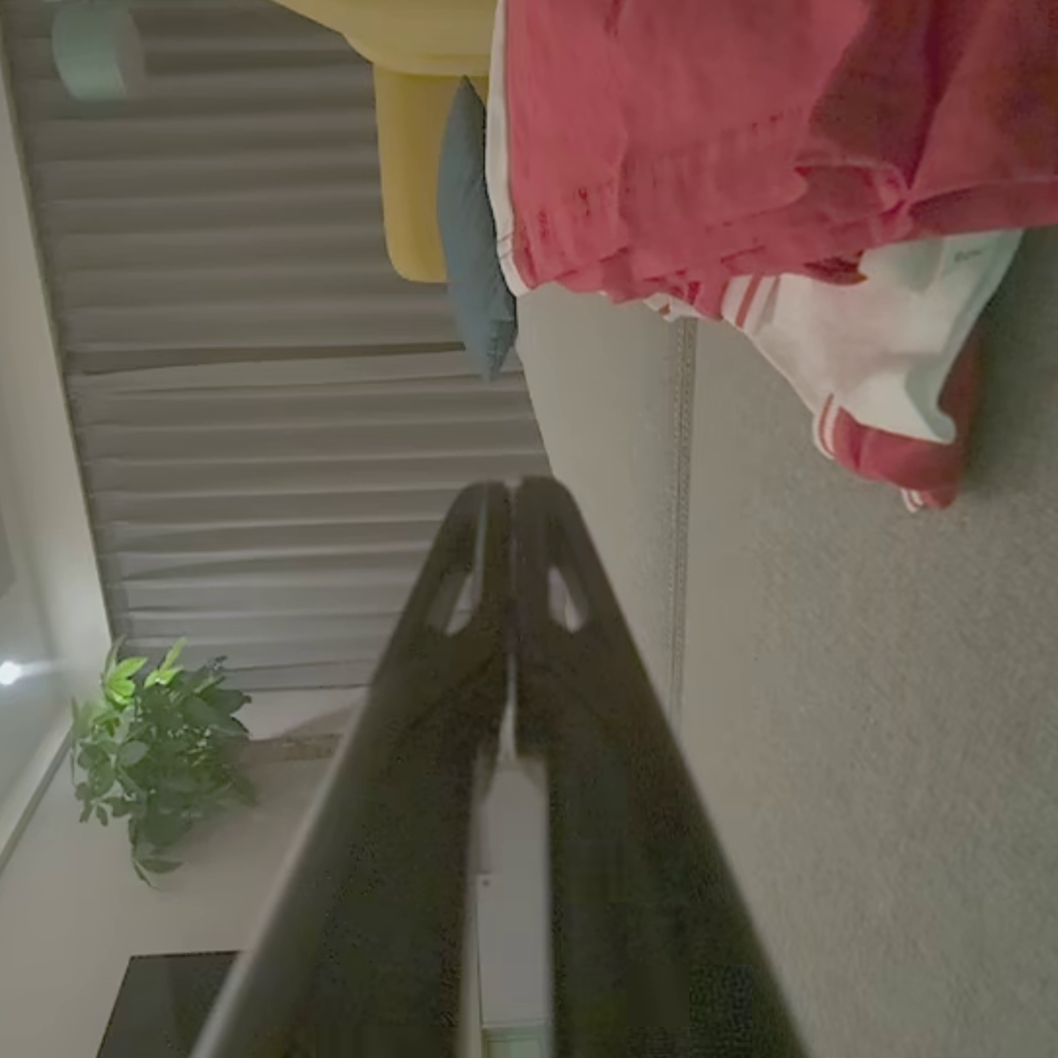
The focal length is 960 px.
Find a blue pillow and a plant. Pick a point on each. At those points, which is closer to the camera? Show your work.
Blue pillow: pixel (480, 310), depth ≈ 184.6 cm
Plant: pixel (160, 739), depth ≈ 352.8 cm
Depths: 184.6 < 352.8
Closer: blue pillow
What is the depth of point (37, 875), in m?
3.417
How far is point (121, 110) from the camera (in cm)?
362.7
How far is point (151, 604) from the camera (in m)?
4.290
